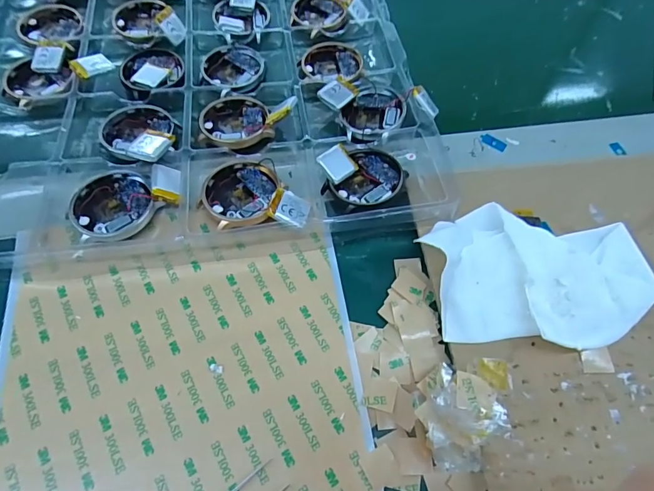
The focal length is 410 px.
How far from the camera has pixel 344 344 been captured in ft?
0.692

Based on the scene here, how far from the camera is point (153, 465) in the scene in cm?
18.2

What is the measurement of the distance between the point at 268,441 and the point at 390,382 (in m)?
0.063

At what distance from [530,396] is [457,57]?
0.845 feet

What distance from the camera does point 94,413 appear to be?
0.190m

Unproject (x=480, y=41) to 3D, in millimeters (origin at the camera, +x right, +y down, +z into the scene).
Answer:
(126, -167, 341)

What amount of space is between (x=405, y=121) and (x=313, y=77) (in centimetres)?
7.9

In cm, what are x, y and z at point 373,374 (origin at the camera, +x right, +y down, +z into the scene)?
(2.3, 6.4, 20.6)

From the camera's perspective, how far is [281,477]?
0.600 feet

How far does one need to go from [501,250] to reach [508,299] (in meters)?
0.027

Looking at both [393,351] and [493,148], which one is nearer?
[393,351]

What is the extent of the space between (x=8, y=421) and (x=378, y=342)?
173 millimetres

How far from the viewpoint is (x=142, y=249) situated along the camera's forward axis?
8.97 inches

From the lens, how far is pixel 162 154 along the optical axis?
236 mm

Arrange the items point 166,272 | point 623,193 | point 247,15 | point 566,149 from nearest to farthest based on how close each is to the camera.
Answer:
point 166,272 < point 623,193 < point 566,149 < point 247,15

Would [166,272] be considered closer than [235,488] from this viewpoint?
No

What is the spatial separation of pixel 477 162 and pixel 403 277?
102mm

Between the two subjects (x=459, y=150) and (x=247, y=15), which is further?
(x=247, y=15)

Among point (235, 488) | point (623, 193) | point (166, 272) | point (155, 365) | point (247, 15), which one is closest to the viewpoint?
point (235, 488)

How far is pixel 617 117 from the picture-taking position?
0.307 metres

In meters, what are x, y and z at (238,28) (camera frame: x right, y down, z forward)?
(-0.068, -0.166, 0.317)

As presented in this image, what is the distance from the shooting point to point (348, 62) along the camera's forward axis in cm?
30.5

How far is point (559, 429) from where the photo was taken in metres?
0.190
